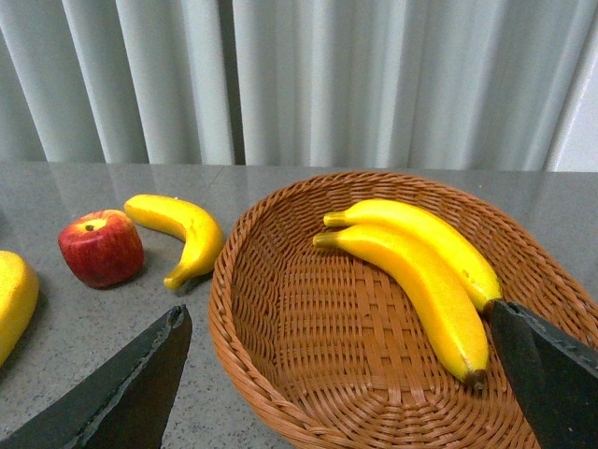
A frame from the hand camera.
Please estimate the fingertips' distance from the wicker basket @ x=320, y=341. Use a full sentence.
The gap between the jaw tips and the wicker basket is about 19.2 cm.
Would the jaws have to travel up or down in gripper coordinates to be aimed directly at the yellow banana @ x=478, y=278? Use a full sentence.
For pointing at the yellow banana @ x=478, y=278, the required vertical shift in the tool frame is down.
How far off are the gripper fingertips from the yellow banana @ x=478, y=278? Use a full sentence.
The straight-line distance between the gripper tips and the yellow banana @ x=478, y=278 is 24.0 cm.
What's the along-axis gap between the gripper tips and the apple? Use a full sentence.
The axial distance from the jaws to the apple is 20.2 cm.
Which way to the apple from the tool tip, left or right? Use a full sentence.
With the gripper as reference, the apple sits to the left.
